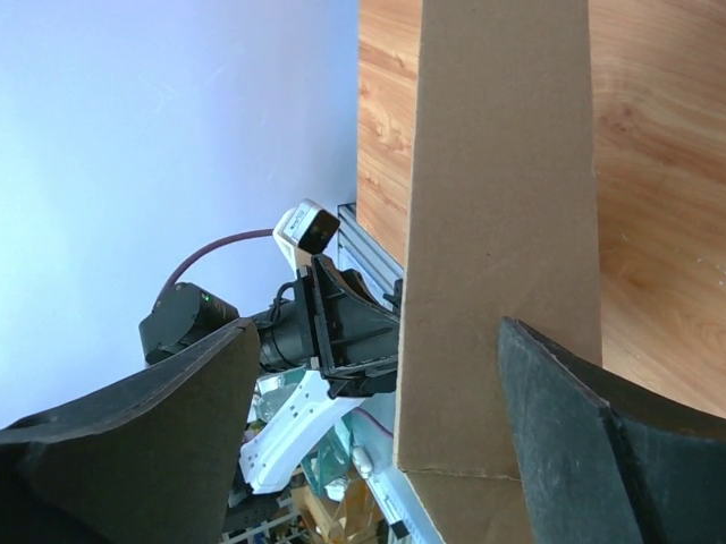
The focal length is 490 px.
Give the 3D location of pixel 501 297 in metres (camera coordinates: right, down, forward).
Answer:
(0.043, 0.008, 0.147)

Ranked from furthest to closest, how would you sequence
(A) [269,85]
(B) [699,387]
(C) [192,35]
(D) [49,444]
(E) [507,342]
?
(A) [269,85] → (C) [192,35] → (B) [699,387] → (E) [507,342] → (D) [49,444]

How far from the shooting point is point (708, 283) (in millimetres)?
292

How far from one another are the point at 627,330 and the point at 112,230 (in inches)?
25.12

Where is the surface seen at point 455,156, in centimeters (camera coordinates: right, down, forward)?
(3.0, -3.8, 15.8)

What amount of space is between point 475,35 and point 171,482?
0.162 metres

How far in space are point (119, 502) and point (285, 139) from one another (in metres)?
0.685

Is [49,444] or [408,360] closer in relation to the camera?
[49,444]

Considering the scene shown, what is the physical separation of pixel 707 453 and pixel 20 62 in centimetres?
68.9

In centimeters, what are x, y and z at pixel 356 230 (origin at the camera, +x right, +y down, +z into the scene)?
(-0.9, -6.6, 77.9)

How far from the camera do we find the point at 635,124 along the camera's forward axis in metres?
0.310

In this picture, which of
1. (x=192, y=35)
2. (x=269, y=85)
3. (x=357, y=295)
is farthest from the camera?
(x=269, y=85)

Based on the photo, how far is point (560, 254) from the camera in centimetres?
14.9

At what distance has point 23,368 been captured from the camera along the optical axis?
723mm

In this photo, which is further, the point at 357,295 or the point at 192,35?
the point at 192,35

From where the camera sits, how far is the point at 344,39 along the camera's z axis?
2.199 feet

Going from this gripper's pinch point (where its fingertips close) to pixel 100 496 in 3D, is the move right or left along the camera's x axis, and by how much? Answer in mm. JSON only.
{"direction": "left", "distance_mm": 35}

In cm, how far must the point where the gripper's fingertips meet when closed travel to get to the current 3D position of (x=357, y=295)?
28.8

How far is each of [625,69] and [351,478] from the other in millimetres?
1012

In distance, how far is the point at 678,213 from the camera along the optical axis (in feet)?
0.978

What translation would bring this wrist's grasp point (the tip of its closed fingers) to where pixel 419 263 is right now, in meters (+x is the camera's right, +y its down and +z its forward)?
(0.019, -0.020, 0.001)

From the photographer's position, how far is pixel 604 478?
7.6 centimetres

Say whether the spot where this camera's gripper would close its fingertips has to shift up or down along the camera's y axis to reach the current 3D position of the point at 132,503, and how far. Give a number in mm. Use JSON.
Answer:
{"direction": "down", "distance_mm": 18}

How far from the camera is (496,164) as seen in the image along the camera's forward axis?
6.18 inches

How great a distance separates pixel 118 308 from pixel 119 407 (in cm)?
73.6

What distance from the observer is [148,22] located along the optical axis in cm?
57.1

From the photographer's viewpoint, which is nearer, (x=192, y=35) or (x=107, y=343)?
(x=192, y=35)
